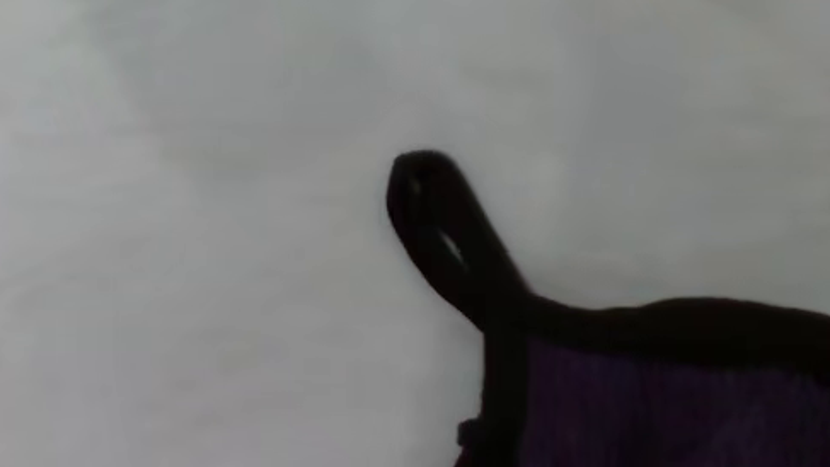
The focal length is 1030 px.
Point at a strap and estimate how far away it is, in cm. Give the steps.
Location: (420, 212)
Edges: (413, 259), (486, 218)
Apparent size = √((486 - 413)² + (259 - 218)²) = 84 px
Actual size ≈ 1.8 cm
Depth = focal length × actual size / apparent size = 1030 × 1.8 / 84 = 22.1 cm
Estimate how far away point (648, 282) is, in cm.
21.4
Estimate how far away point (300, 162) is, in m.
0.23
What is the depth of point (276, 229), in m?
0.23
